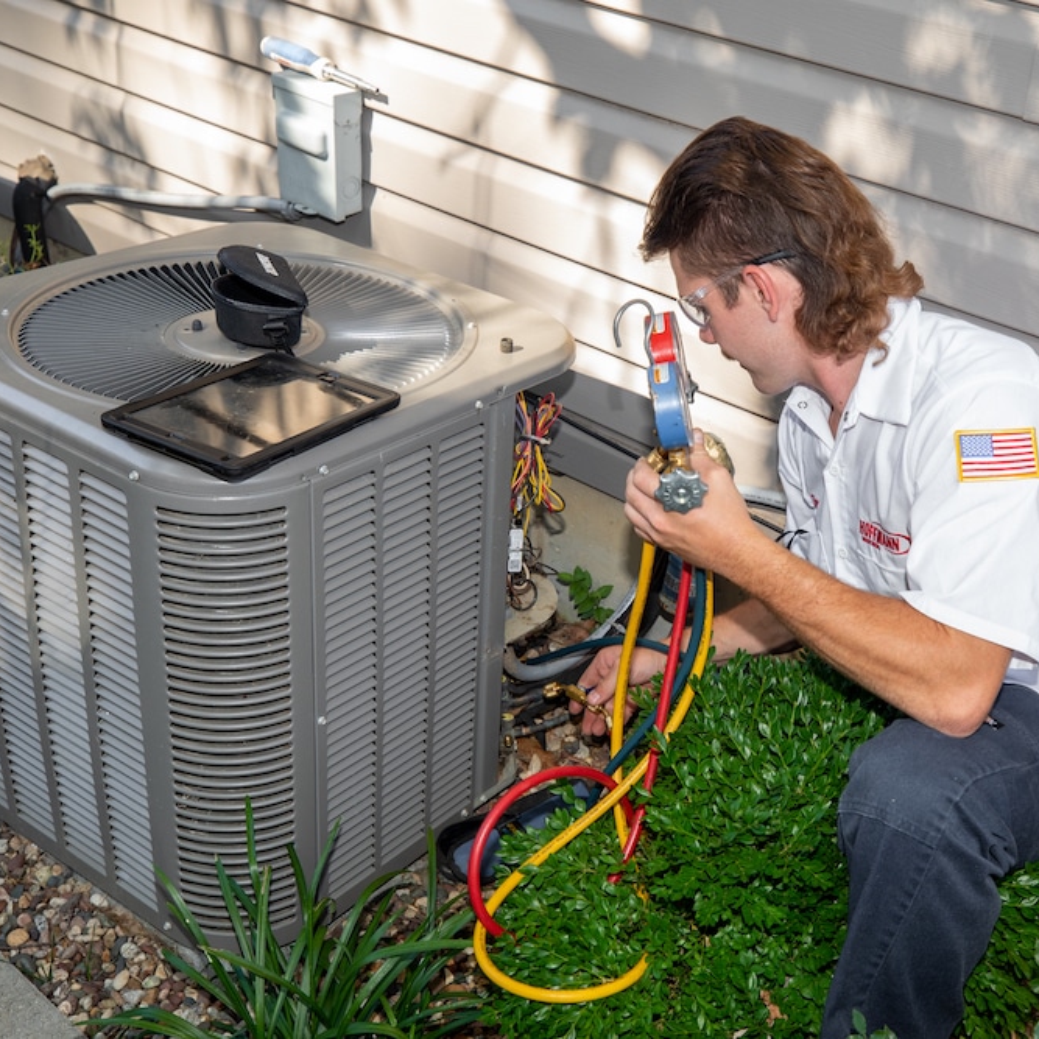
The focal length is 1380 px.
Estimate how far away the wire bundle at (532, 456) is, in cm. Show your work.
Edges: (522, 393), (525, 535)
Physical span ≈ 31.0 cm
Span in the image = √((525 - 522)² + (535 - 393)²) = 142 px
Depth = focal length × physical span / span in the image = 1380 × 31.0 / 142 = 301.3 cm
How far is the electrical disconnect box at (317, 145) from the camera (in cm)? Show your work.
Edges: (315, 78), (315, 215)
Physical span ≈ 33.4 cm
Span in the image = 215 - 78 = 137 px
Depth = focal length × physical span / span in the image = 1380 × 33.4 / 137 = 336.4 cm
